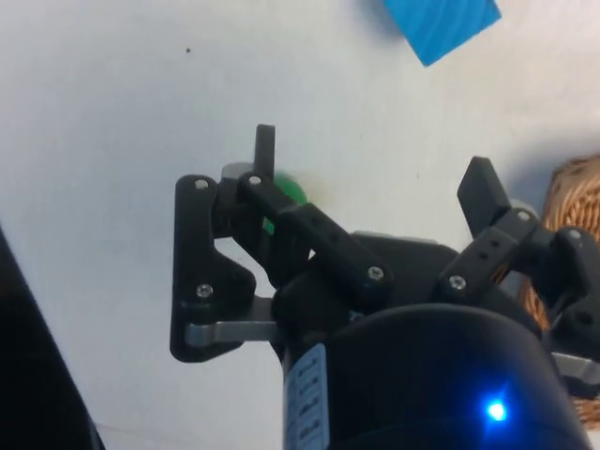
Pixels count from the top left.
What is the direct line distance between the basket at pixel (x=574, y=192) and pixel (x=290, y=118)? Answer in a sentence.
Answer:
In the real scene, the basket at pixel (x=574, y=192) and pixel (x=290, y=118) are separated by 7.7 inches, point to point.
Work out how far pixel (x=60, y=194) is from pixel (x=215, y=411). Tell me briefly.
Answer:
Pixel (x=60, y=194) and pixel (x=215, y=411) sit about 11.8 inches from each other.
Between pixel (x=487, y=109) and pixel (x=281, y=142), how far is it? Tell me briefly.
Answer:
As the crow flies, pixel (x=281, y=142) to pixel (x=487, y=109) is 5.8 inches.
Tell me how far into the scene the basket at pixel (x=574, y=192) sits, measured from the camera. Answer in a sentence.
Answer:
The estimated depth of the basket at pixel (x=574, y=192) from the camera is 14.6 inches.
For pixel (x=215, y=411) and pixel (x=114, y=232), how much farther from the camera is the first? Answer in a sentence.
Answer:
In this image, pixel (x=215, y=411) is behind pixel (x=114, y=232) by roughly 6.1 inches.
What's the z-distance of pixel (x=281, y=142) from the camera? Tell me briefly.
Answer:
From the lens, pixel (x=281, y=142) is about 16.3 inches away.
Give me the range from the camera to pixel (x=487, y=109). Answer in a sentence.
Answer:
The estimated depth of pixel (x=487, y=109) from the camera is 15.9 inches.
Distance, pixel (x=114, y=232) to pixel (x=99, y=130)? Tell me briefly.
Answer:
Pixel (x=114, y=232) and pixel (x=99, y=130) are 3.7 inches apart.
